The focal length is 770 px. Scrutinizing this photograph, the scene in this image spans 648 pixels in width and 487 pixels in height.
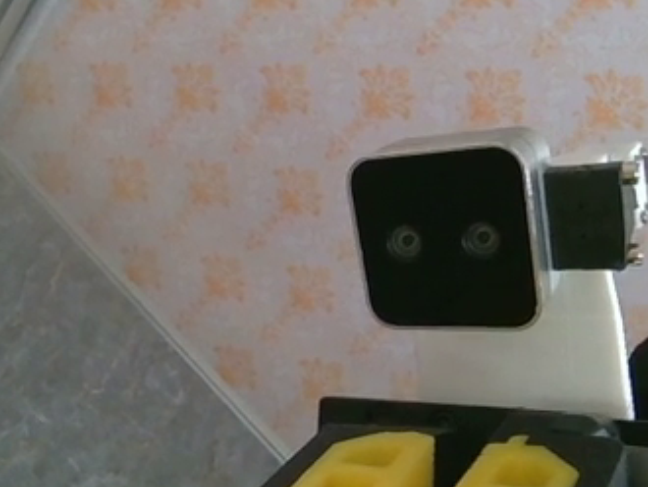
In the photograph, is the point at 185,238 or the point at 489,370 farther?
the point at 185,238

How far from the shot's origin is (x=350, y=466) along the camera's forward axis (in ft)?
0.479

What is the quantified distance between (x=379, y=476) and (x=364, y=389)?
60.7cm

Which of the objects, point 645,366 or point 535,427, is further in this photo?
point 645,366

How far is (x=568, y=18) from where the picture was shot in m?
0.607

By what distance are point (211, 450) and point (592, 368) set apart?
517 mm

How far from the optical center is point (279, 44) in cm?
69.7

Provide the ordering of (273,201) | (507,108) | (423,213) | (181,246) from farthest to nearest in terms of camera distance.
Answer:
(181,246) → (273,201) → (507,108) → (423,213)

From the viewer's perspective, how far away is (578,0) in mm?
602

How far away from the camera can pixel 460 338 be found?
18.1 cm

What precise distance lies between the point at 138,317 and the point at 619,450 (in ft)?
1.986

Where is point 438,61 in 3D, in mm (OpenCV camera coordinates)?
(96, -152, 650)

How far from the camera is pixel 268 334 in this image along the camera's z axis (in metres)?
0.766

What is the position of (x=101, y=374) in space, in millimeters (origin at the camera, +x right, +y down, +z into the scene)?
(-180, 105, 621)

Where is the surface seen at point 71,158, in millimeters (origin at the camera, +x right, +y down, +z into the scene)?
(-264, -89, 807)

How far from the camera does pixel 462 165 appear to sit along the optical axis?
16.5cm

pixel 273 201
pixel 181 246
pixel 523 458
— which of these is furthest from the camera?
pixel 181 246

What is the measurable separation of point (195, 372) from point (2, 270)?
0.616 ft

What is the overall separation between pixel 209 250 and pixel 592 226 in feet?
2.065

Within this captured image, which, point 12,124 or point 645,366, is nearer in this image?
point 645,366

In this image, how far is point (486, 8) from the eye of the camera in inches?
24.71

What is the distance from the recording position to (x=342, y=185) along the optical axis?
705 mm

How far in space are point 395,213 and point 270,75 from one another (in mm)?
556
